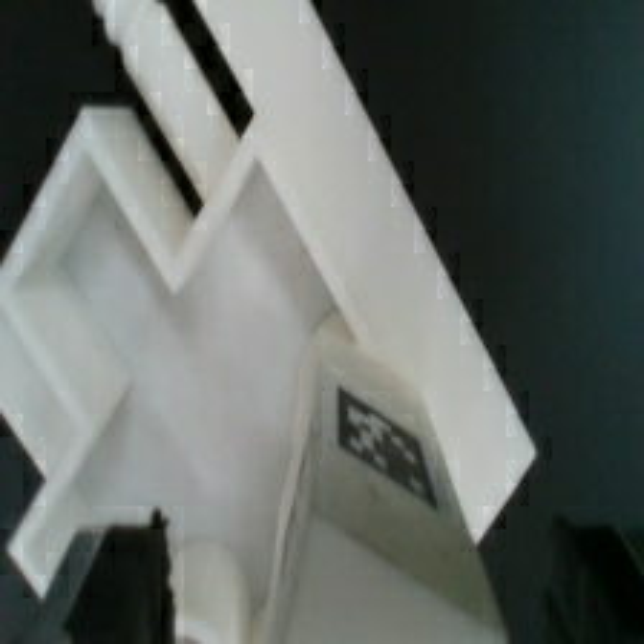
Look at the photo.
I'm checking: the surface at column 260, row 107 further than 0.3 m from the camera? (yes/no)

no

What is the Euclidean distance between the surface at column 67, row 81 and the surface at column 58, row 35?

about 0.008 m

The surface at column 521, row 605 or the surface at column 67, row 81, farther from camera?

the surface at column 521, row 605

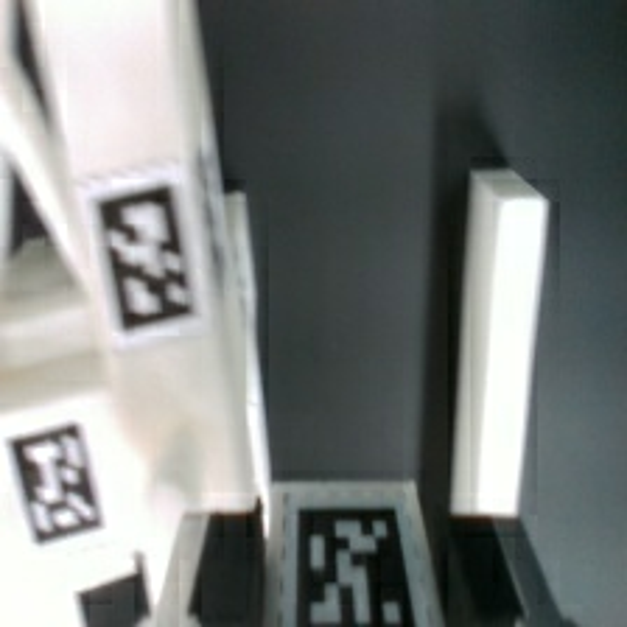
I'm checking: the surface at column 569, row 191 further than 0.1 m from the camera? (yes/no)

yes

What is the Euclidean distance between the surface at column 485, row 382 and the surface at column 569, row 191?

about 0.074 m

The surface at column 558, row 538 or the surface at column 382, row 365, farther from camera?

the surface at column 558, row 538

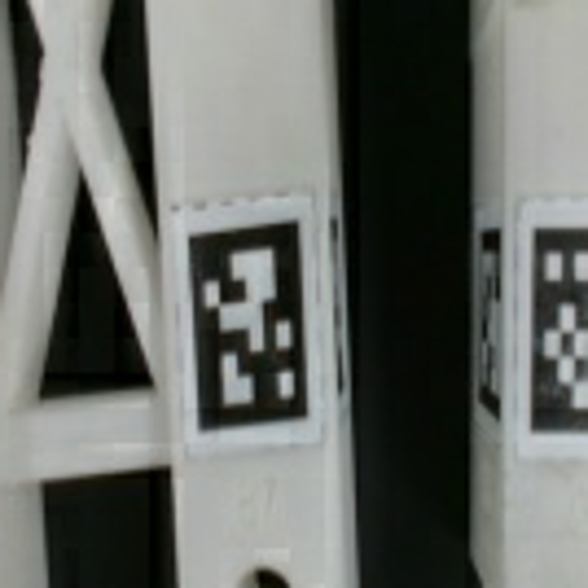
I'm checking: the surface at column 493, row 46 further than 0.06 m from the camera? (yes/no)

yes

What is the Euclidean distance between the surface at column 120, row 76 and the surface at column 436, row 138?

about 0.069 m

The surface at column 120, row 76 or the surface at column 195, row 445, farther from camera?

the surface at column 120, row 76

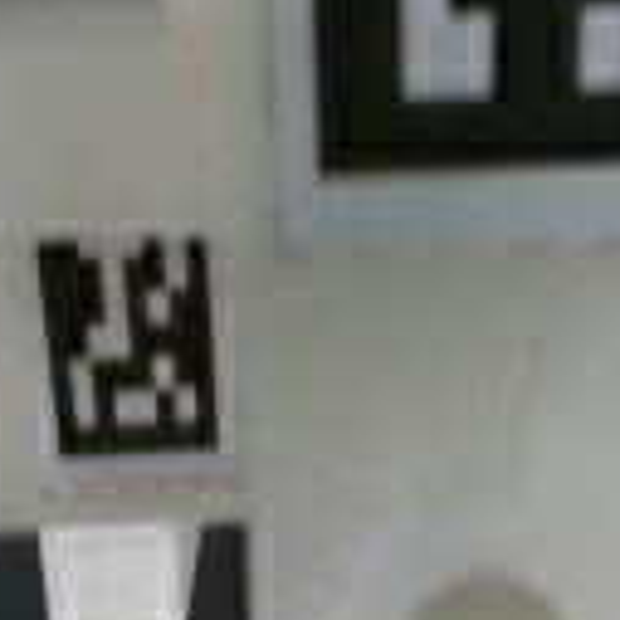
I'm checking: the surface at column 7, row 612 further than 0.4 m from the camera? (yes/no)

no

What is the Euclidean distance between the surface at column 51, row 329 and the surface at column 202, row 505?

about 0.022 m

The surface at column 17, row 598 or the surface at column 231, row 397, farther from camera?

the surface at column 17, row 598

